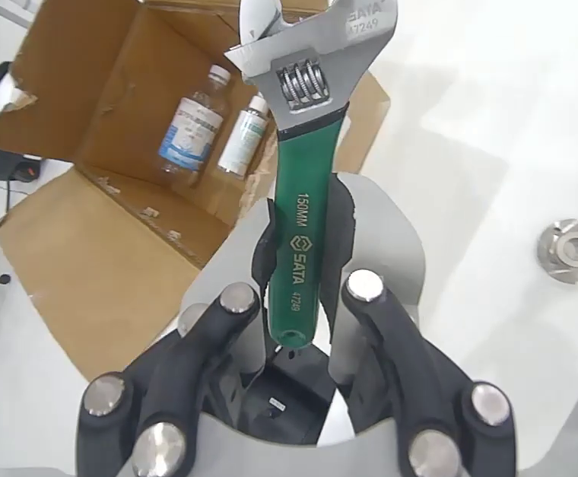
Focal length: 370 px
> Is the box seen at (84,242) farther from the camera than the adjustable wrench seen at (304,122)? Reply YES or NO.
YES
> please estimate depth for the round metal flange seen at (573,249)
28.6 centimeters
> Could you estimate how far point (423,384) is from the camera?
6.8 centimeters
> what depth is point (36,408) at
178.3 centimeters
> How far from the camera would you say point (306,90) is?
9.6 centimeters
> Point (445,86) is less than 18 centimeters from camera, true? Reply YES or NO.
NO
